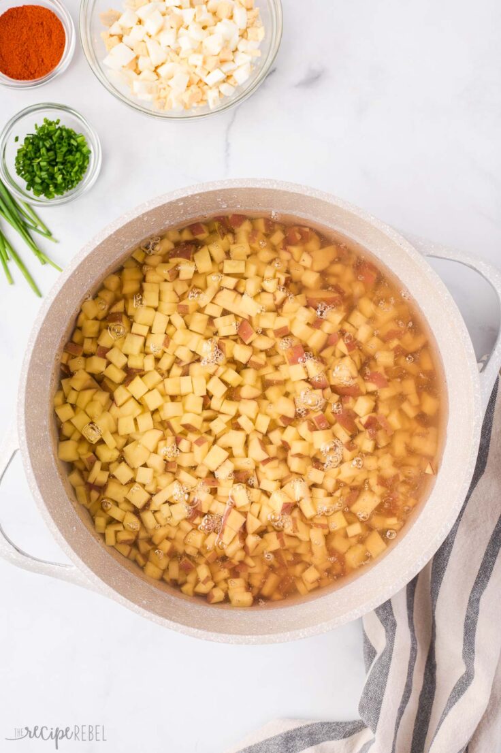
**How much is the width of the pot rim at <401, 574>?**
28.0 centimeters.

